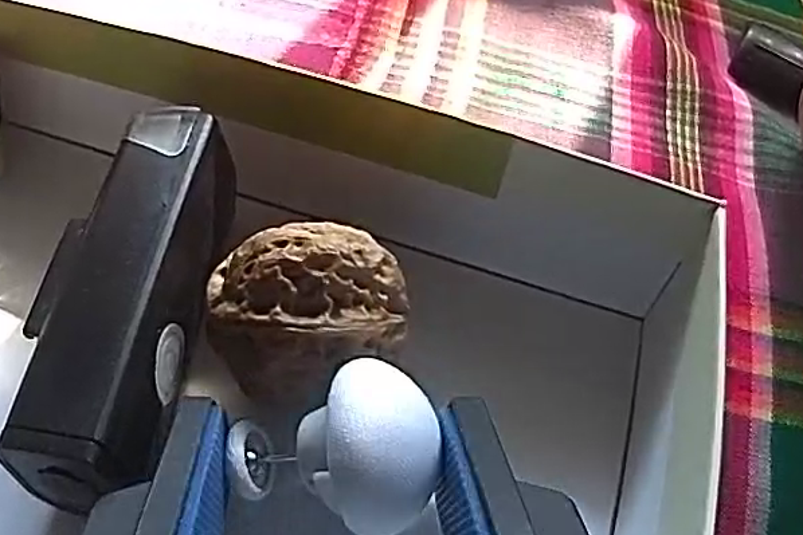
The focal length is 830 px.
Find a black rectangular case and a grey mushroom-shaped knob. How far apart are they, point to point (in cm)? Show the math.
Black rectangular case: pixel (129, 310), depth ≈ 11.2 cm
Grey mushroom-shaped knob: pixel (378, 444), depth ≈ 10.3 cm
Gap in the image plane ≈ 3.8 cm
Depth gap = 11.2 − 10.3 = 0.9 cm
Distance = √(gap in the image plane² + depth gap²) = √(3.8² + 0.9²) = 3.9 cm
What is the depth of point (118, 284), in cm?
11.6
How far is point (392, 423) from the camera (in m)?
0.105
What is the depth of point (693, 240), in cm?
13.0
